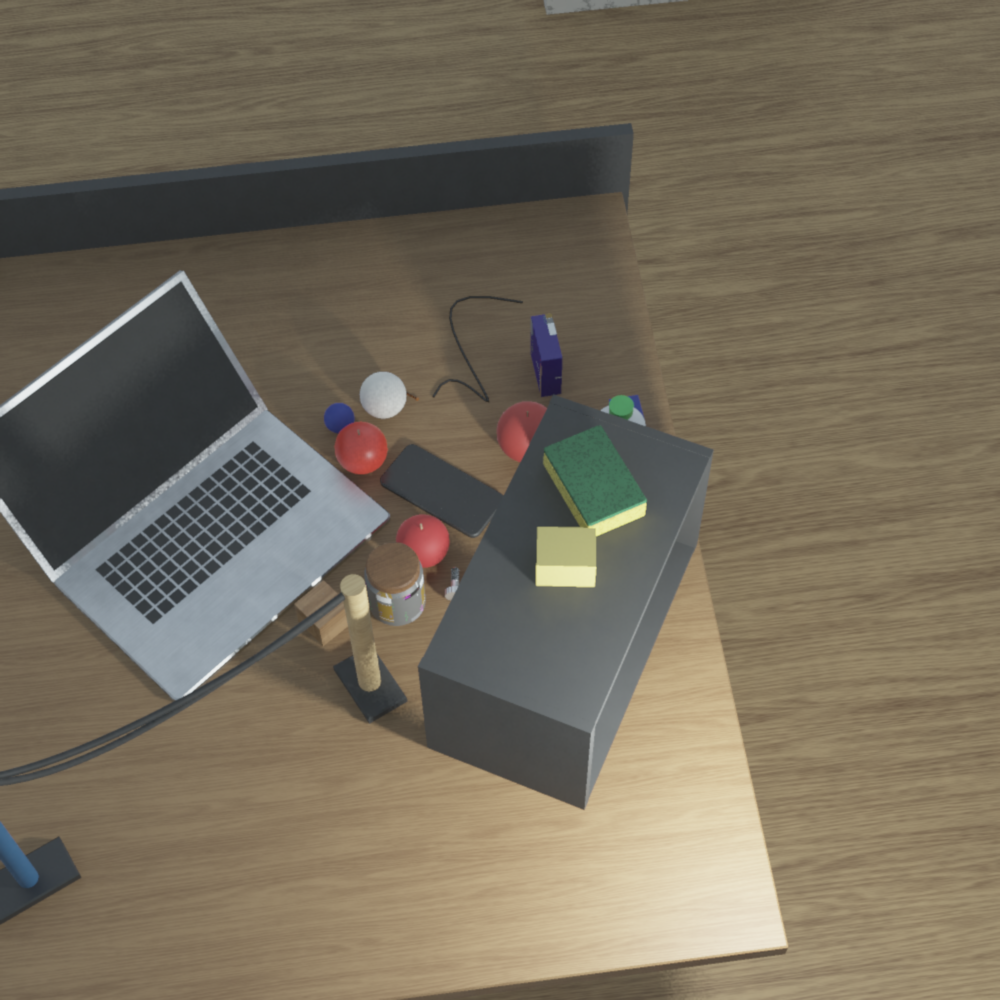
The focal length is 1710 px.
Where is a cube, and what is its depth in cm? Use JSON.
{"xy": [330, 621], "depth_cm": 205.3}
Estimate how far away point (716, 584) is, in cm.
286.0
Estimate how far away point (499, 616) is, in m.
1.856
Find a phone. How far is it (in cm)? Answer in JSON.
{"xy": [442, 490], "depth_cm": 218.8}
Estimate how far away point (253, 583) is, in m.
2.116
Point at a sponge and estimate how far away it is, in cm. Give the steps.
Location: (594, 480)
Edge pixels: (569, 438), (620, 525)
Size in pixels = √((620 − 569)² + (525 − 438)²) = 101 px
Physical size ≈ 11.8 cm
Distance = focal length × physical size / size in pixels = 1710 × 11.8 / 101 = 199.8 cm
